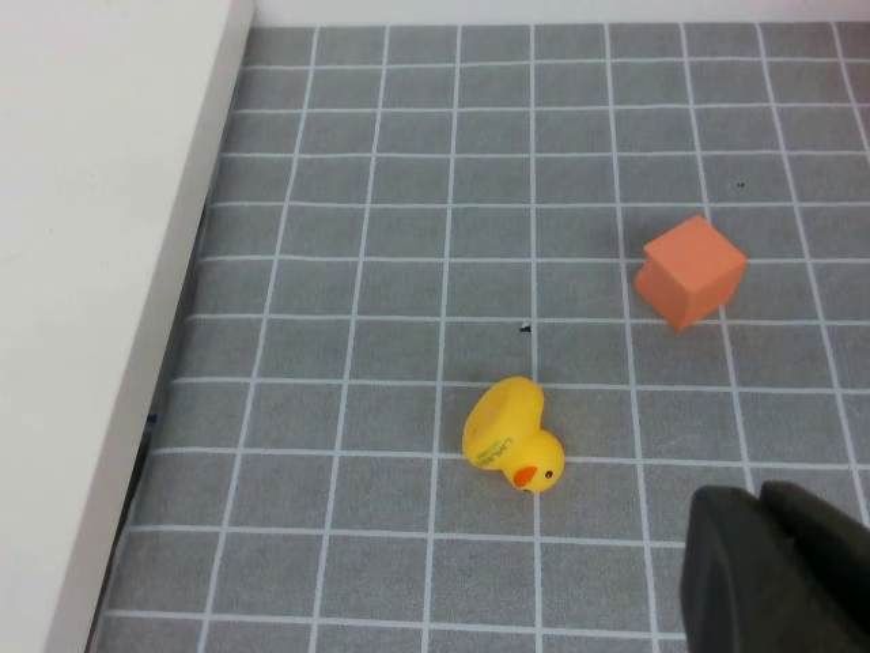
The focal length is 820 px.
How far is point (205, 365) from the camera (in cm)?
44.9
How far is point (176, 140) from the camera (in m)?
0.492
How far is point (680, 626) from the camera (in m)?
0.357
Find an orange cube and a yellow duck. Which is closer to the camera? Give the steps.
Orange cube: pixel (689, 275), depth ≈ 41.0 cm
Yellow duck: pixel (506, 438), depth ≈ 36.6 cm
Compare the depths: 36.6 < 41.0
Closer: yellow duck
